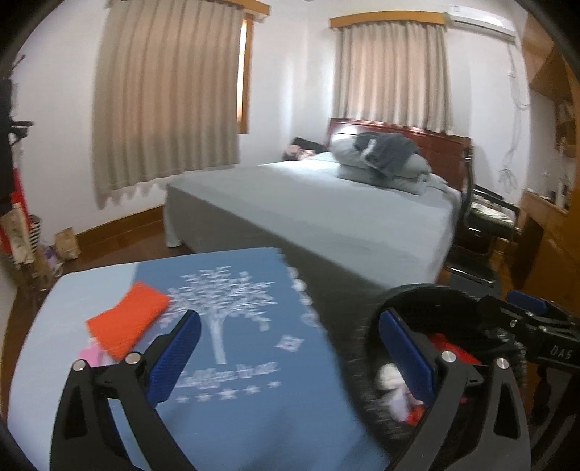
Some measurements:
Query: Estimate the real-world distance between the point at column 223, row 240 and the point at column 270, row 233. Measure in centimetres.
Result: 36.2 centimeters
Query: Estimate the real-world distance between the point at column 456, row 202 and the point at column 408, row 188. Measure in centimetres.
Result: 58.6 centimeters
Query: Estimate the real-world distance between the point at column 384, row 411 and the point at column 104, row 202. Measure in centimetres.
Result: 221.6 centimeters
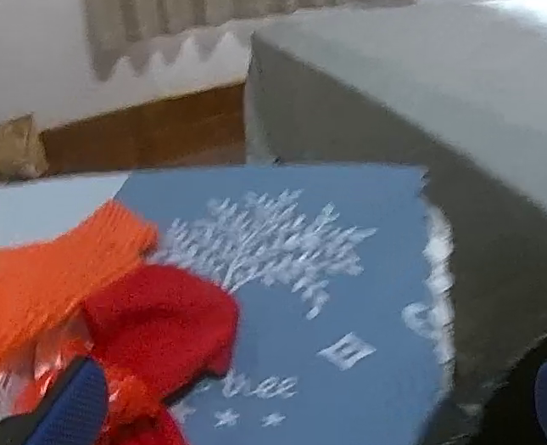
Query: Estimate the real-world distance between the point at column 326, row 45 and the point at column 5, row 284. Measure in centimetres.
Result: 116.5 centimeters
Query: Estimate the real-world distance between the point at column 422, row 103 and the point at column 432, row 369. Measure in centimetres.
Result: 66.2 centimeters
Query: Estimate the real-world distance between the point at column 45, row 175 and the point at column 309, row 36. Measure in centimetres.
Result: 139.2 centimeters
